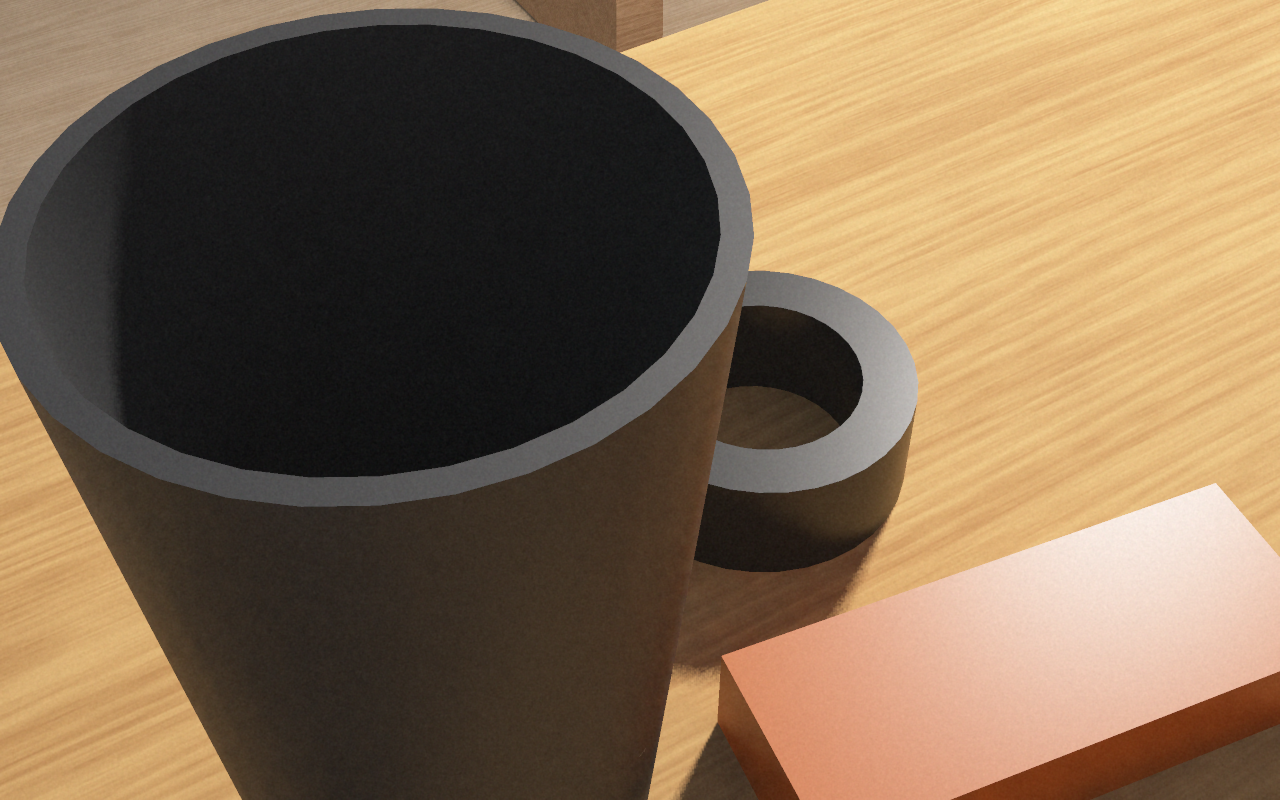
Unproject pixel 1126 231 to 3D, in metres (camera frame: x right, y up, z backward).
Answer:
(0.092, 0.032, -0.322)

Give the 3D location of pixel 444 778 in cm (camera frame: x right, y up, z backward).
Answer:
(-1.9, -3.7, -16.8)

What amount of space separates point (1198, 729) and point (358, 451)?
0.12 metres

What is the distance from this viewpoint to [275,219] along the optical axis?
0.610 ft

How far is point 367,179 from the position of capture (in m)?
0.19

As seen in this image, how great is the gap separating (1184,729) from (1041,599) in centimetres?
2.6

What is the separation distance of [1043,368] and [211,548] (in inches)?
7.50

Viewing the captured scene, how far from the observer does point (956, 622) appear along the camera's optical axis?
23.9 cm

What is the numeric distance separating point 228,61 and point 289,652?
0.06m

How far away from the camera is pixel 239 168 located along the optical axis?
18.0 centimetres

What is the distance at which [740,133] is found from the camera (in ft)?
1.12

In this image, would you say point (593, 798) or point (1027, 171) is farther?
point (1027, 171)

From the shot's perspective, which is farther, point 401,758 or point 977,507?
point 977,507

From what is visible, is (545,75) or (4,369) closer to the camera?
(545,75)

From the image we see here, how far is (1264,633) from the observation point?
0.24 m

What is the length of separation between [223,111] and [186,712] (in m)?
0.11

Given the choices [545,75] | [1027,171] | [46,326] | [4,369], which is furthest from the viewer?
[1027,171]

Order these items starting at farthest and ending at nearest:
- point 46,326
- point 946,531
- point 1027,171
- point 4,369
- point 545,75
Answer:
point 1027,171, point 4,369, point 946,531, point 545,75, point 46,326

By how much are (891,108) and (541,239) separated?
176 mm

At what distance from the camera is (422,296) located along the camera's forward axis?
199mm

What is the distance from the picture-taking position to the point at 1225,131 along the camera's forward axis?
343 millimetres

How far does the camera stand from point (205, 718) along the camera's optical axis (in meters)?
0.18

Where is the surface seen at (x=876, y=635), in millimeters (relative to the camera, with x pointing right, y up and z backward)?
(33, -33, -237)
